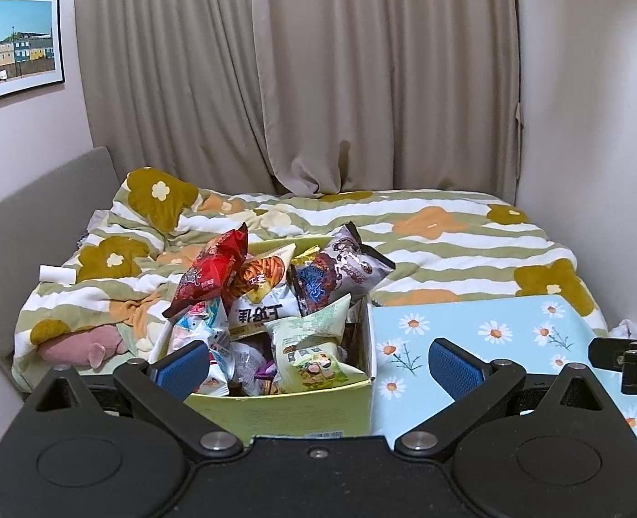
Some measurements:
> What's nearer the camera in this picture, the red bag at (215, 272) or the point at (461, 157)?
The red bag at (215, 272).
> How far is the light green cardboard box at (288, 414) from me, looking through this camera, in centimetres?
About 26.3 centimetres.
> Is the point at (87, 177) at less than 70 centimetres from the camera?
No.
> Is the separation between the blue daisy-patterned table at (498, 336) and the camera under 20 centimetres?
No.
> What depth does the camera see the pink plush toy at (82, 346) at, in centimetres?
About 71.8 centimetres.
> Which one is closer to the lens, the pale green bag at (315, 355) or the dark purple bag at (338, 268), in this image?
The pale green bag.
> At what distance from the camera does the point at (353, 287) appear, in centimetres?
About 34.3 centimetres.
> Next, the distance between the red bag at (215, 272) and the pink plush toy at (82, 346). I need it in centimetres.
About 68.9 centimetres.
